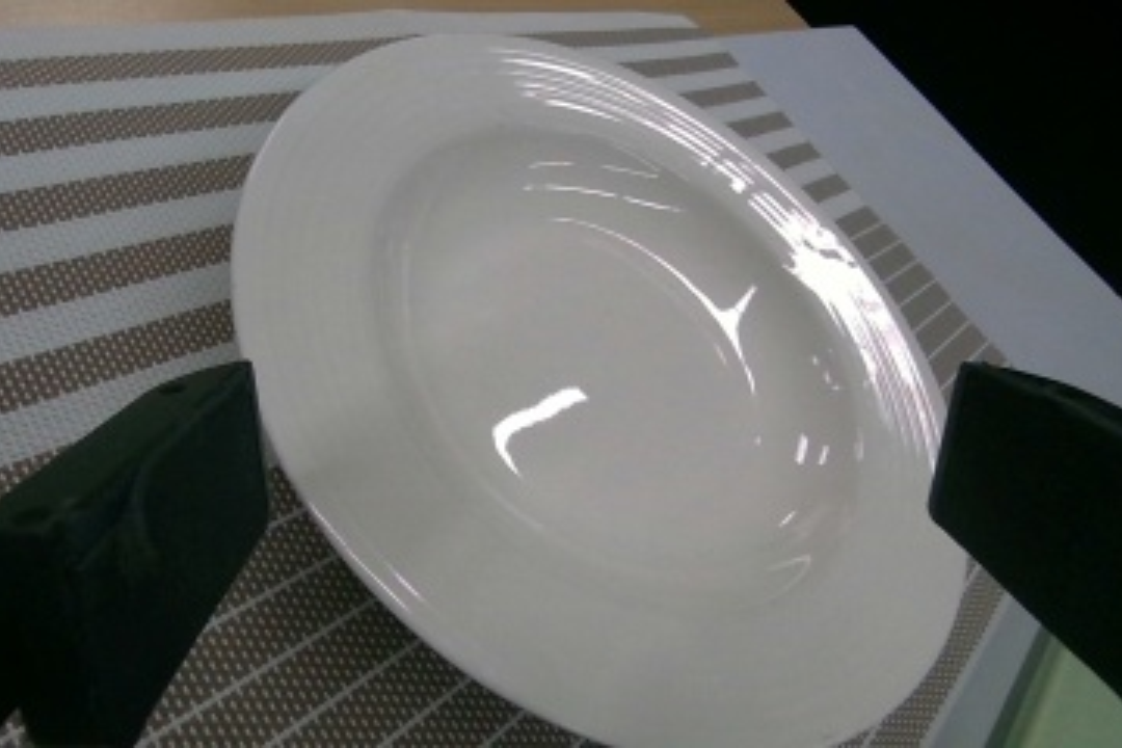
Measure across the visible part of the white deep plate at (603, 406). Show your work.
Physical size ≈ 19.7 cm
Edges: (297, 101), (899, 702)
Size in pixels = √((899 - 297)² + (702 - 101)²) = 851 px
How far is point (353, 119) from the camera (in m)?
0.173
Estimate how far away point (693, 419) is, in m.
0.208
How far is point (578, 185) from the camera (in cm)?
22.7
